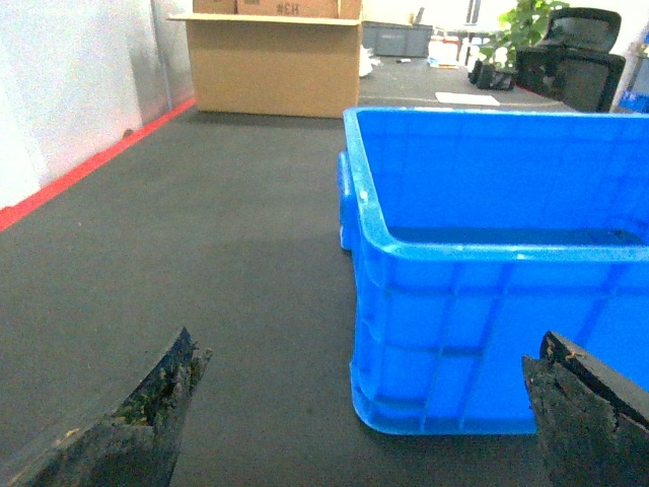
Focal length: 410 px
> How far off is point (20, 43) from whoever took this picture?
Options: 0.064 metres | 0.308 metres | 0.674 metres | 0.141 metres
0.674 metres
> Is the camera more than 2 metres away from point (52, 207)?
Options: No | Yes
No
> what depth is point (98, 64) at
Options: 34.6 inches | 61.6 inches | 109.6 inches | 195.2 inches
34.6 inches
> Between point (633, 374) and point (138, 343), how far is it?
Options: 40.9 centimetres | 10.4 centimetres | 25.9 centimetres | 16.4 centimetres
40.9 centimetres
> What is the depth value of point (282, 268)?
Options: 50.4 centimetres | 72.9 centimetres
50.4 centimetres
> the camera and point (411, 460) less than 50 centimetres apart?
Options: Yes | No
Yes
